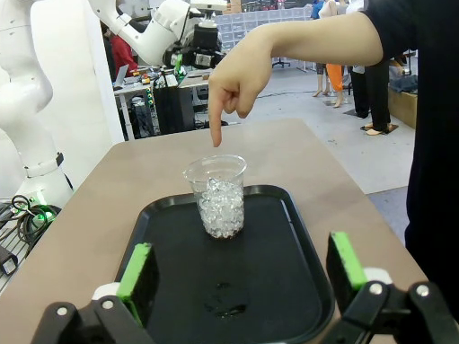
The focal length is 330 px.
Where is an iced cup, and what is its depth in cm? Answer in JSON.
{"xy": [220, 198], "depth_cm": 42.5}
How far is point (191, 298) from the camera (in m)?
0.348
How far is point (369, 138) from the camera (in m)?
3.000
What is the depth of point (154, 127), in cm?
359.7
